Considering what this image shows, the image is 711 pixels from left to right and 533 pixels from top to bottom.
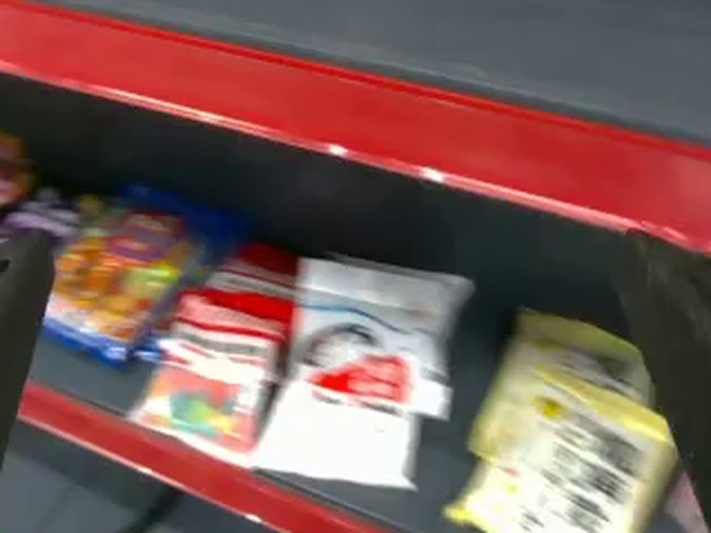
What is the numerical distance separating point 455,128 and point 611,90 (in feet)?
0.22

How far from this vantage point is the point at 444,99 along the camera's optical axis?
1.091ft

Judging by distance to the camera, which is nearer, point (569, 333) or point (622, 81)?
point (622, 81)

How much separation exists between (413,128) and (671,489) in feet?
1.58

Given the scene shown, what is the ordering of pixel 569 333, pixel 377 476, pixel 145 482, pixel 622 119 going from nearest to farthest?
pixel 622 119 < pixel 377 476 < pixel 569 333 < pixel 145 482

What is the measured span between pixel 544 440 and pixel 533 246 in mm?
201

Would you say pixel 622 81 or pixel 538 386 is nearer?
pixel 622 81

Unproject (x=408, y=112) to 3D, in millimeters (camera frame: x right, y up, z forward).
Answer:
(24, 69, 339)

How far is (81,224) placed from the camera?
0.82 metres

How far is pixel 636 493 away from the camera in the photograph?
645 millimetres

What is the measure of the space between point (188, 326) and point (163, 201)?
0.20m

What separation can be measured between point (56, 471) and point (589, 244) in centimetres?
81.9

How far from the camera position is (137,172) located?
89.4 centimetres

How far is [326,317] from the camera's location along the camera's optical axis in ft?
2.38

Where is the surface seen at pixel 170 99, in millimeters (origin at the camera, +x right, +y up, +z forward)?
(-96, 87, 377)

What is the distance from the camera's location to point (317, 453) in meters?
0.66

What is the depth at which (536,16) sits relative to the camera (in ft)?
1.30

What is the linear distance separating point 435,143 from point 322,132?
55mm

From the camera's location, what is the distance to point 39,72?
0.40 metres

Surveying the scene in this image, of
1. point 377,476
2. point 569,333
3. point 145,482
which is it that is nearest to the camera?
point 377,476

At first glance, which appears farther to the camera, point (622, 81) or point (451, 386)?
point (451, 386)

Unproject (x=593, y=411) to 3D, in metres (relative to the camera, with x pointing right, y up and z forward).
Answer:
(0.217, -0.134, 0.698)

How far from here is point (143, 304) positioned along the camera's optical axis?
2.452 ft
